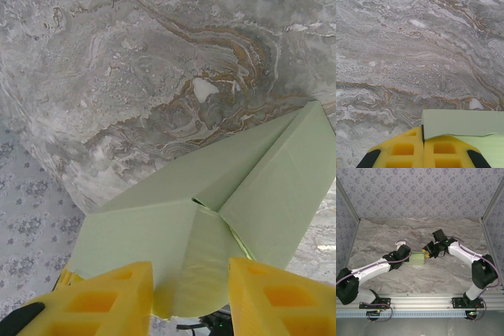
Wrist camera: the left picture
Q: Give the distance from the end effector fingertips to the box @ (165,203). Answer in m. Number only.
A: 0.030
